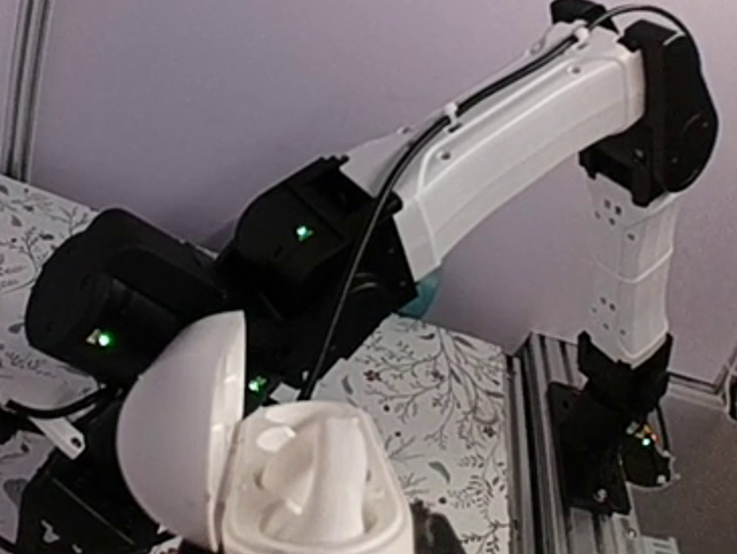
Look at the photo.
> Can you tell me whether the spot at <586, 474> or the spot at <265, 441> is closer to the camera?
the spot at <265, 441>
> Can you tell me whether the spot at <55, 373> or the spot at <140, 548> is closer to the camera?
the spot at <140, 548>
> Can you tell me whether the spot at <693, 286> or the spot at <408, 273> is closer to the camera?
the spot at <408, 273>
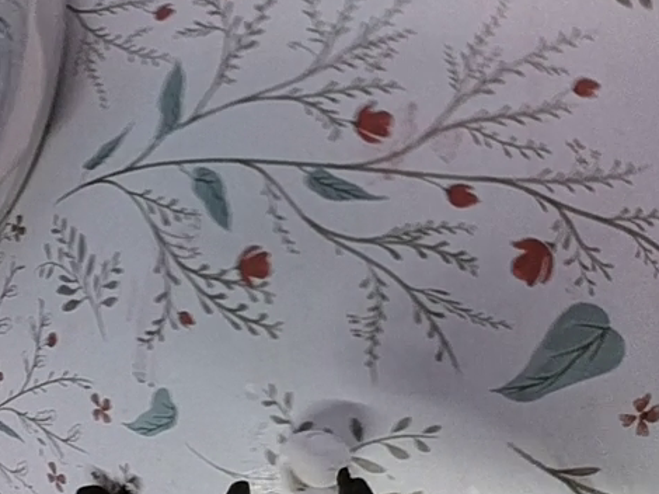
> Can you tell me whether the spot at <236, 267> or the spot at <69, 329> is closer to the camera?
the spot at <236, 267>
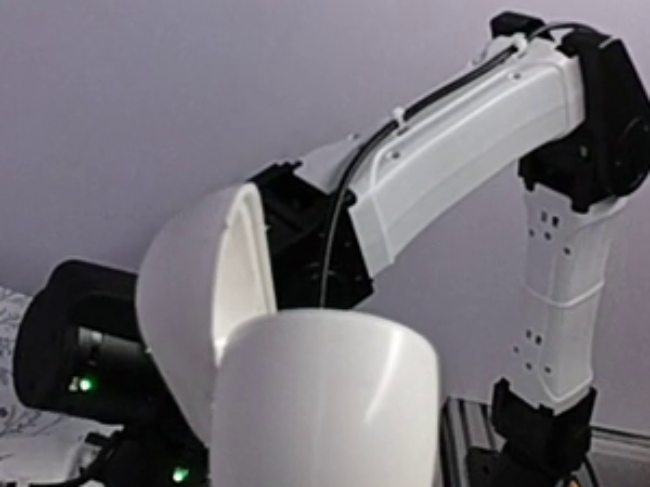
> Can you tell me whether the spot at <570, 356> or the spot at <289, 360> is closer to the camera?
the spot at <289, 360>
